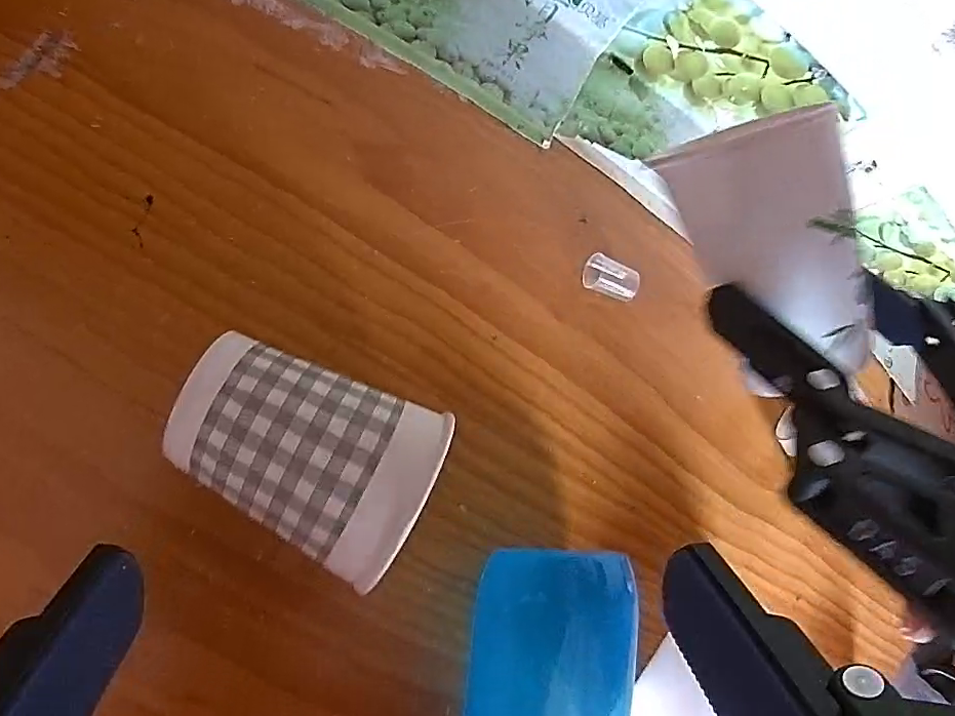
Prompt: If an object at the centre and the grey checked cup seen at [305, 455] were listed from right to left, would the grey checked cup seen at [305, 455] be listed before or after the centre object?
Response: After.

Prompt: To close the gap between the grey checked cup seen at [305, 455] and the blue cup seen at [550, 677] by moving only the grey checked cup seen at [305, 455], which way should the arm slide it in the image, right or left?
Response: Right.

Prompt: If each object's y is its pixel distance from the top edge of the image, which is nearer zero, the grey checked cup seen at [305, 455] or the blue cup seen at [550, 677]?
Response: The grey checked cup.

